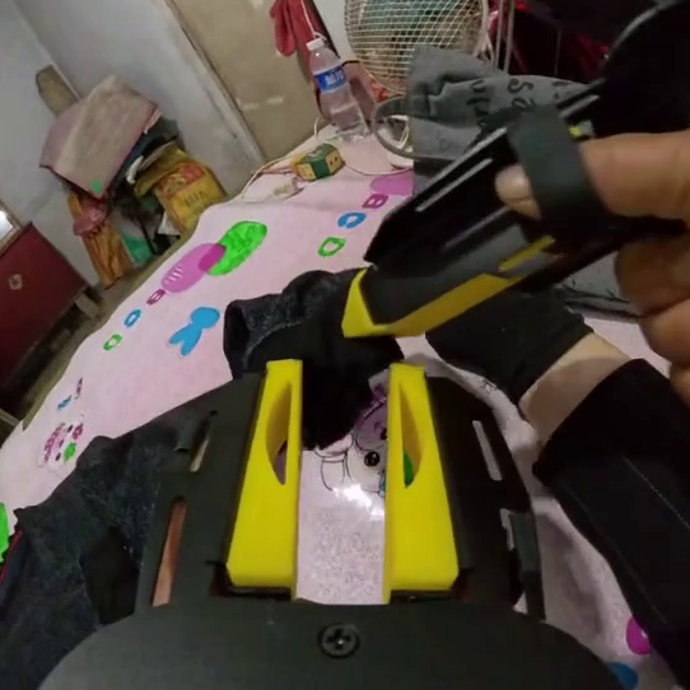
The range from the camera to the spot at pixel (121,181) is 206 centimeters.
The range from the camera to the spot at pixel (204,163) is 239 centimeters.
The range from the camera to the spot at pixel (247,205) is 84 centimeters.
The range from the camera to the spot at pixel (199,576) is 6 centimeters.
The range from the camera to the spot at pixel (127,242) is 295 centimeters.
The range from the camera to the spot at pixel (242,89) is 179 centimeters.
